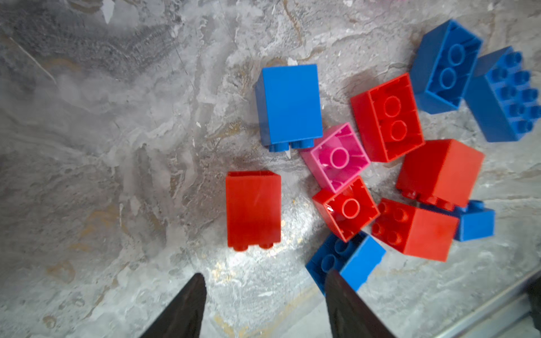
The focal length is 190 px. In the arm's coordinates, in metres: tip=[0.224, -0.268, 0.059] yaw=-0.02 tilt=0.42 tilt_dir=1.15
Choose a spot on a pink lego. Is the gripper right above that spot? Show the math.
Pink lego: at (337, 160)
Spot straight below the gripper: (251, 240)
Error right in the picture ~ 0.058 m
Error up in the picture ~ 0.057 m
Picture right, in the arm's axes = (cos(yaw), sin(yaw)) = (cos(-0.02), sin(-0.02)) = (1.000, -0.020)
Picture up, in the arm's axes = (-sin(yaw), cos(yaw)) = (0.020, 1.000)
Move = error right * picture right + error up * picture up = 0.058 * (1.000, -0.020) + 0.057 * (0.020, 1.000) = (0.059, 0.056) m
New position = tip + move = (0.224, -0.268) + (0.059, 0.056) = (0.283, -0.212) m
Length of the move = sqrt(0.059**2 + 0.056**2) = 0.081 m
Lined up (within 0.02 m)? 0.081 >= 0.02, so no
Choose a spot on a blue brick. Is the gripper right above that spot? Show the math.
Blue brick: at (448, 52)
Spot straight below the gripper: (251, 240)
Error right in the picture ~ 0.136 m
Error up in the picture ~ 0.127 m
Picture right, in the arm's axes = (cos(yaw), sin(yaw)) = (cos(-0.02), sin(-0.02)) = (1.000, -0.020)
Picture up, in the arm's axes = (-sin(yaw), cos(yaw)) = (0.020, 1.000)
Move = error right * picture right + error up * picture up = 0.136 * (1.000, -0.020) + 0.127 * (0.020, 1.000) = (0.139, 0.124) m
New position = tip + move = (0.224, -0.268) + (0.139, 0.124) = (0.363, -0.144) m
Length of the move = sqrt(0.139**2 + 0.124**2) = 0.186 m
Lined up (within 0.02 m)? 0.186 >= 0.02, so no
